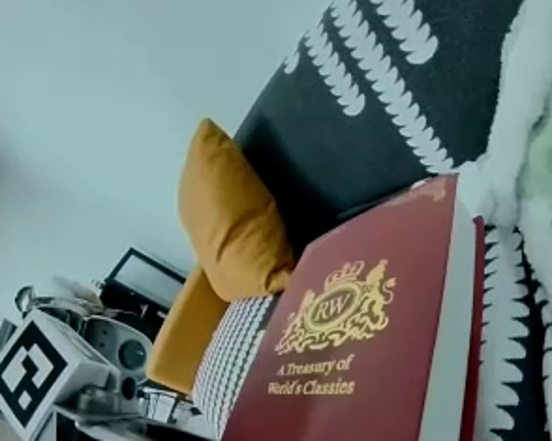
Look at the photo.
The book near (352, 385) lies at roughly 10.7cm from the camera.
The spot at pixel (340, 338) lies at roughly 13.0cm from the camera.
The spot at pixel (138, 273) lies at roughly 208.7cm from the camera.
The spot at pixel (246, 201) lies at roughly 60.4cm from the camera.
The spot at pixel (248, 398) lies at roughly 16.0cm from the camera.
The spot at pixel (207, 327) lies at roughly 95.2cm from the camera.
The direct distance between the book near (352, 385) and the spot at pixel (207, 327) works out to 92.9cm.
